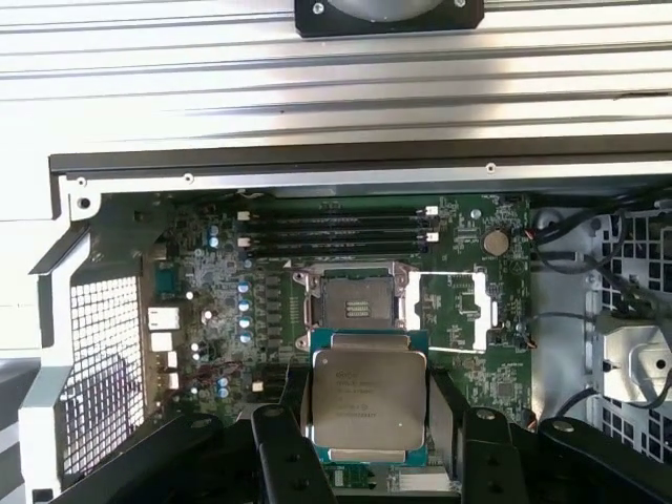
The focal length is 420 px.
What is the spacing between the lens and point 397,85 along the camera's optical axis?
35.7 cm

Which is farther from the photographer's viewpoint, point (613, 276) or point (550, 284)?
point (550, 284)

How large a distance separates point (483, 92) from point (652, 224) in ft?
0.55

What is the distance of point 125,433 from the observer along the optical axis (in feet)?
0.92

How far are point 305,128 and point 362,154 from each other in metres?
0.19

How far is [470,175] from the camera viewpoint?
0.621 feet

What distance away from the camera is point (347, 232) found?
339 millimetres

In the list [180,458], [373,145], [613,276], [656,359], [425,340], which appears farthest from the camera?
[613,276]

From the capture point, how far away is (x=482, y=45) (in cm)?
35.4

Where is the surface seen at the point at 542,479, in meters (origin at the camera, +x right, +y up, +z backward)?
(0.051, -0.055, -0.102)

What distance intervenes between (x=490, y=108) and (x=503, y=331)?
0.19 m

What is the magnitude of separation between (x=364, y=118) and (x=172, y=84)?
17.2 centimetres

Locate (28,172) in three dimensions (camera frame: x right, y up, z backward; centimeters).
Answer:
(-14.2, 3.9, -18.9)

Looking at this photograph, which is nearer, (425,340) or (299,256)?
(425,340)

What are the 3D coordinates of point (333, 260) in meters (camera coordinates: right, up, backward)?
(-0.003, -0.003, -0.340)

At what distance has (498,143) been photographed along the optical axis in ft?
0.61

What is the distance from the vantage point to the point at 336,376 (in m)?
0.16

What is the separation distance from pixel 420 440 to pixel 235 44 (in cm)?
34.8

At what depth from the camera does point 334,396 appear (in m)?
0.16

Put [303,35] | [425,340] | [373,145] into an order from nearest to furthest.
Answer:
1. [425,340]
2. [373,145]
3. [303,35]

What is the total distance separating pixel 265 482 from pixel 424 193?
0.28m

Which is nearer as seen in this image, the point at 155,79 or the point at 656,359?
the point at 656,359

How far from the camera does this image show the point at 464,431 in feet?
0.34
